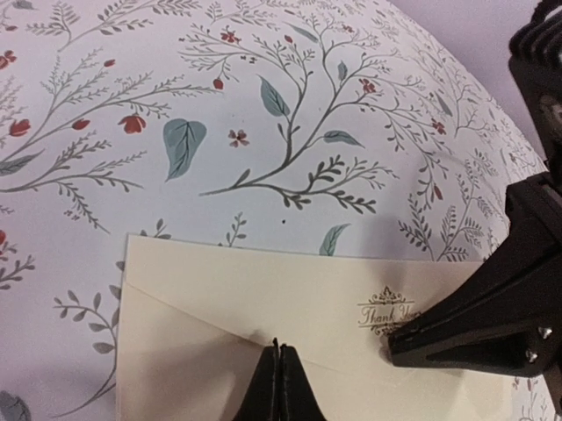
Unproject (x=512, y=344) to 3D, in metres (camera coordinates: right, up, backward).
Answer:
(0.107, -0.063, -0.098)

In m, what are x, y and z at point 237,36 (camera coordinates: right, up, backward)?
(-0.027, 0.113, -0.176)

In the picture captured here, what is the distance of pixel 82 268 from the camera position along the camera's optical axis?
87 millimetres

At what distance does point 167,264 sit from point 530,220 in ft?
0.473

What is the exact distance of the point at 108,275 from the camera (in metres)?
0.090

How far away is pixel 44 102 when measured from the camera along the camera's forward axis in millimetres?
106

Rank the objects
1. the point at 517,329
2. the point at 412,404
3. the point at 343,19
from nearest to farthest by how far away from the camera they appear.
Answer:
the point at 517,329, the point at 412,404, the point at 343,19

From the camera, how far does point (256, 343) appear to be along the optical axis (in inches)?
3.87

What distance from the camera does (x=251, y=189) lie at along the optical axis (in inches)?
5.01

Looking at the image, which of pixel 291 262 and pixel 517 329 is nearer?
pixel 517 329

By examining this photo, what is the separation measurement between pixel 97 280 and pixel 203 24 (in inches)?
6.68

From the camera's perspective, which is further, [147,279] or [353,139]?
[353,139]

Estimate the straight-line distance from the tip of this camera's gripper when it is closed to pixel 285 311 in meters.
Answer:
0.019

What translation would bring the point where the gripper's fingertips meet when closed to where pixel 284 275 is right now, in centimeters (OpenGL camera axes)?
(0.2, 2.5, -2.1)

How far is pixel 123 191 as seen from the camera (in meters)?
0.105

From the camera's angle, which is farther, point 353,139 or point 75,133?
point 353,139

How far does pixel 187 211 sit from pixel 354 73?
0.168m

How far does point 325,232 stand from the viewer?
0.132 meters

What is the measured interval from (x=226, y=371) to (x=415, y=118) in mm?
216

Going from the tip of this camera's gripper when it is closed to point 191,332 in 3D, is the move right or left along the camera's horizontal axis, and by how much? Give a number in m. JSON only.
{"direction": "left", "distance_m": 0.030}

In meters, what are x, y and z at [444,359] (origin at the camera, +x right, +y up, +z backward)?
(0.070, -0.064, -0.102)

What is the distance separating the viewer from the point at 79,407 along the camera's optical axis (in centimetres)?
6.6

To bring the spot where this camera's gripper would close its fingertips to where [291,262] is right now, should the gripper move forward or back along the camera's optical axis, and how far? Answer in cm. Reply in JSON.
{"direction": "forward", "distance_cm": 2.5}

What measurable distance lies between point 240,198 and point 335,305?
59 mm

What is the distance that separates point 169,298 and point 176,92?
0.099 metres

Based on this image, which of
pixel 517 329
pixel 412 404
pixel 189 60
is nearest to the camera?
pixel 517 329

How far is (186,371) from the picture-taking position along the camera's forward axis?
8.6cm
